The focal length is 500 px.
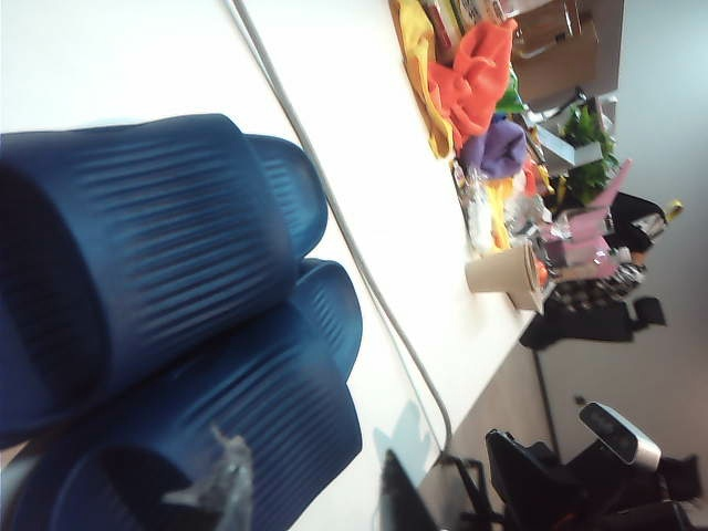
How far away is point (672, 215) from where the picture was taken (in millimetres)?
1864

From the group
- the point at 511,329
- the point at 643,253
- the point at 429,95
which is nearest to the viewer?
the point at 429,95

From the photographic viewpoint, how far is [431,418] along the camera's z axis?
22.22 inches

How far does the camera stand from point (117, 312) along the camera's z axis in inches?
7.11

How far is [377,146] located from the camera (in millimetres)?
577

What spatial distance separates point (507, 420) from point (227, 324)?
3.691 metres

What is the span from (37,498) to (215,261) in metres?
0.109

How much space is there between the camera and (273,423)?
0.229m

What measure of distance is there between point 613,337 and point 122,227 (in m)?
3.461

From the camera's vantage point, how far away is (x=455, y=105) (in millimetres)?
811

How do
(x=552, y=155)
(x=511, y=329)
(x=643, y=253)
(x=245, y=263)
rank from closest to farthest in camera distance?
(x=245, y=263) < (x=511, y=329) < (x=552, y=155) < (x=643, y=253)

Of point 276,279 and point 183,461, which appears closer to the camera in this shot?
point 183,461

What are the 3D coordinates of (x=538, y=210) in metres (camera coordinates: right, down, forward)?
(0.441, -0.142, 1.270)

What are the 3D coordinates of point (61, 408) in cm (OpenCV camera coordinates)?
(-11.0, 5.2, 18.3)

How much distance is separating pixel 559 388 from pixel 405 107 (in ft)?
14.259

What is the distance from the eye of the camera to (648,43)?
3247mm

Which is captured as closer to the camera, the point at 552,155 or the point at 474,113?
the point at 474,113

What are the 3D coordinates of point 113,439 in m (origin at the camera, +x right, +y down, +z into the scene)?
(-0.096, 0.066, 0.193)

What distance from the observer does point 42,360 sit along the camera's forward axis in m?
0.180

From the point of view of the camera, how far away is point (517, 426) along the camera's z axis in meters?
3.810

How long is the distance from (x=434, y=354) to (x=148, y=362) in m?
0.449

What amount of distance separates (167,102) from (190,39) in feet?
0.194

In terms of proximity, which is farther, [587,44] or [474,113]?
[587,44]
